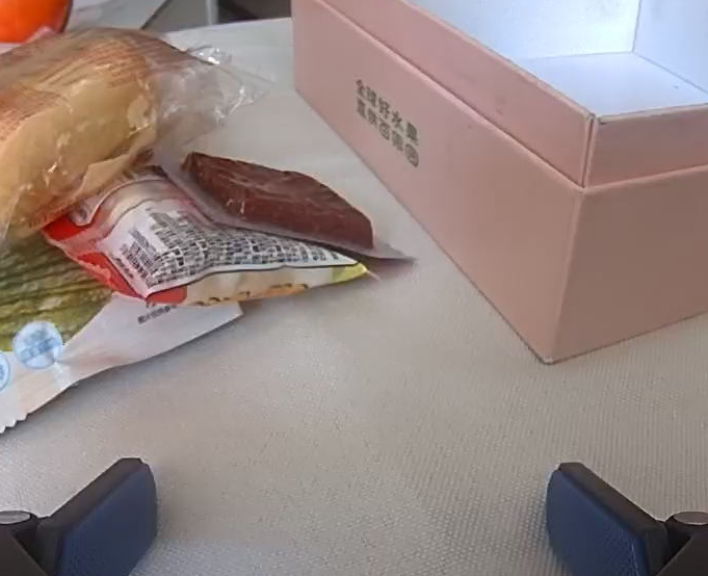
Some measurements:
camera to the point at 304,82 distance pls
0.324 m

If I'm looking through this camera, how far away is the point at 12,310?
0.183 m

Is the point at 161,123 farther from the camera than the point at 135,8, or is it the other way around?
The point at 135,8

